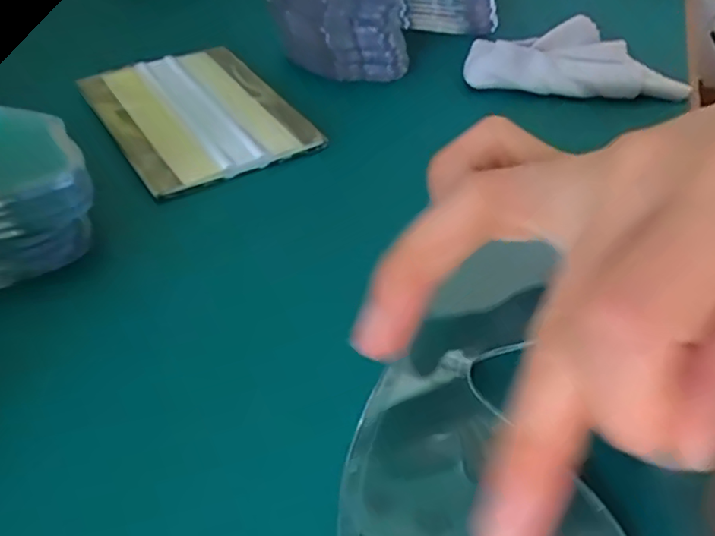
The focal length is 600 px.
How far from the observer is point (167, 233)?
235mm

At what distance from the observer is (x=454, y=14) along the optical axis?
1.190 feet

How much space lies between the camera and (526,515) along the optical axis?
12.9cm

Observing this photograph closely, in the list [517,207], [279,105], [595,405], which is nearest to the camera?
[595,405]

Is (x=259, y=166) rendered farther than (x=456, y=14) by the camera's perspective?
No

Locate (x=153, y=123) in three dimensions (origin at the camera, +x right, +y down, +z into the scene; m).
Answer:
(-0.086, -0.061, 0.253)

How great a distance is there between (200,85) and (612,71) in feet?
0.646

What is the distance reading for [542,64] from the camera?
0.287 metres

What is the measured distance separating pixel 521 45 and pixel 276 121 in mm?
126

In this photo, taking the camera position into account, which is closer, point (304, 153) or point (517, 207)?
point (517, 207)

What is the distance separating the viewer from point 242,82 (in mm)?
282

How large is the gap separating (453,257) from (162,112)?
17.0 cm

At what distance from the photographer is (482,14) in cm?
37.8

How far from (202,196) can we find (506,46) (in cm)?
16.2

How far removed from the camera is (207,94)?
27.2cm

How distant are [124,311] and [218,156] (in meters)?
0.074

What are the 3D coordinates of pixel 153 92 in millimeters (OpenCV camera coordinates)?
(-93, -80, 271)

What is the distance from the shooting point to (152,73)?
11.19 inches

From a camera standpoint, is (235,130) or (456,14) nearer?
(235,130)

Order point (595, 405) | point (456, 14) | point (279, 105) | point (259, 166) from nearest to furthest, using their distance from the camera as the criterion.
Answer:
1. point (595, 405)
2. point (259, 166)
3. point (279, 105)
4. point (456, 14)

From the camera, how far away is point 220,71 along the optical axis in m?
0.286

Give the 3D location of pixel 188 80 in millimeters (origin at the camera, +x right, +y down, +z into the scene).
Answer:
(-79, -88, 280)

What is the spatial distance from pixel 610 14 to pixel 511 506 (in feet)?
1.494
